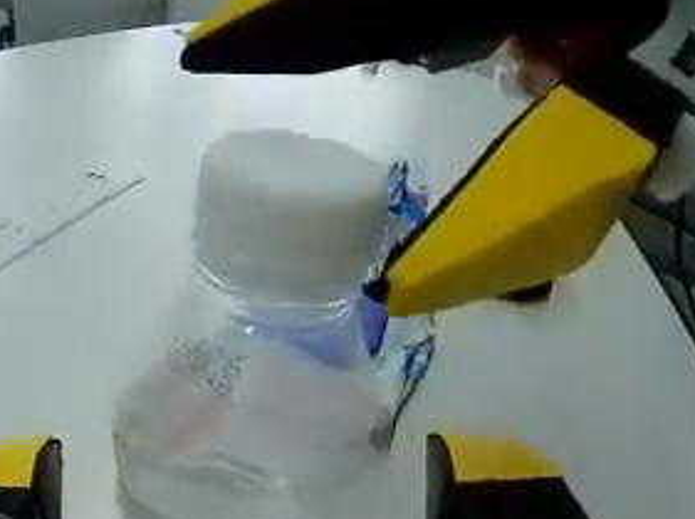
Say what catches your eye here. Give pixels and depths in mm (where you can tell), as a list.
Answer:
- white cap (295,194): 75 mm
- clear bottle (268,404)

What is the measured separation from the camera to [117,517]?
7.26 inches

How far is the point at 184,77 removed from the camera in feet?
2.786

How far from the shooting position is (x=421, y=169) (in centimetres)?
67.2

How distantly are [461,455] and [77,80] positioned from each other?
83.6cm

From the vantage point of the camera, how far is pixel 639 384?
0.359 meters

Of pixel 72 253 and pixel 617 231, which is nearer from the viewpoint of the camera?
pixel 72 253

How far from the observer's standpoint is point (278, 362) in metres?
0.086

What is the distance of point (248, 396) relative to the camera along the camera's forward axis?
86 mm

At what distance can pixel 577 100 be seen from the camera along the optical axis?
3.30 inches

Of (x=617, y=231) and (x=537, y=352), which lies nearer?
(x=537, y=352)

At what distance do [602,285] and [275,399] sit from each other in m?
0.495

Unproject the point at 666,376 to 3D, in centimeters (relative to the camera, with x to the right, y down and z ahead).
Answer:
(27.4, 10.2, 37.4)

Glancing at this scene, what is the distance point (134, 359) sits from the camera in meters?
0.267

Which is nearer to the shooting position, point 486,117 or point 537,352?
point 537,352

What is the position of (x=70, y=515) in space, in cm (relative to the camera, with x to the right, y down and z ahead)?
(-10.9, 11.1, 17.7)

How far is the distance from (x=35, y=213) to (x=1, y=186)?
6.4 cm

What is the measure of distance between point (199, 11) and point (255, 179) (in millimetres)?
2721
